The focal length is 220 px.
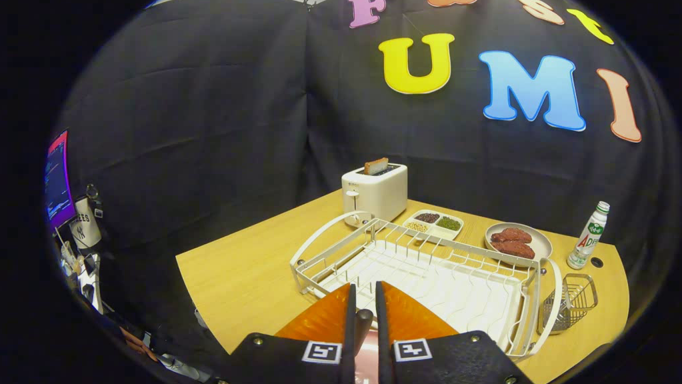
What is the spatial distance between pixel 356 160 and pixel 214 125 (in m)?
0.687

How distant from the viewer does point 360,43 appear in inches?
31.50

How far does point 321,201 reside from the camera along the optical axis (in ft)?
2.766

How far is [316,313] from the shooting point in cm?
9.9

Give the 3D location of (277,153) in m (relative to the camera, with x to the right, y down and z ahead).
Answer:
(-0.319, -0.216, 1.035)

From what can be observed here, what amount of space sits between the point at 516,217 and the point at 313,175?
0.979m

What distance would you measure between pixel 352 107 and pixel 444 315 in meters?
0.947

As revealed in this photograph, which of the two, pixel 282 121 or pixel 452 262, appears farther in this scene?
pixel 282 121

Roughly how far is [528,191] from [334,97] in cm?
93.8

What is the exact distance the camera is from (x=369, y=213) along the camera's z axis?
558 millimetres

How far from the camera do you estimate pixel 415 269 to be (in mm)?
408

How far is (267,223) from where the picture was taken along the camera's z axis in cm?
69.1

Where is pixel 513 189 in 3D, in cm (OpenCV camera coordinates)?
(55.7, -1.7, 55.4)

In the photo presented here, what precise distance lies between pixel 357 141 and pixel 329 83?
38.7 centimetres

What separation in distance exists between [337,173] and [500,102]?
0.817 m

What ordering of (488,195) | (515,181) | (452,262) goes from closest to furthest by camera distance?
(452,262), (515,181), (488,195)

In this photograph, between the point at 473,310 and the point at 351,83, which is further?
the point at 351,83

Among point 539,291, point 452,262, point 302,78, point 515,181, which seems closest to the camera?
point 539,291

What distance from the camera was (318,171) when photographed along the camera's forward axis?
116.3cm

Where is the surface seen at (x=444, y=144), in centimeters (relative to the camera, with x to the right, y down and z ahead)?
(36.1, -19.8, 69.7)

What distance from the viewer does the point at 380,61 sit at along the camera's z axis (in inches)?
30.15

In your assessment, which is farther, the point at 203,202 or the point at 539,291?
the point at 203,202

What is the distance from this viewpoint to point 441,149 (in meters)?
0.709
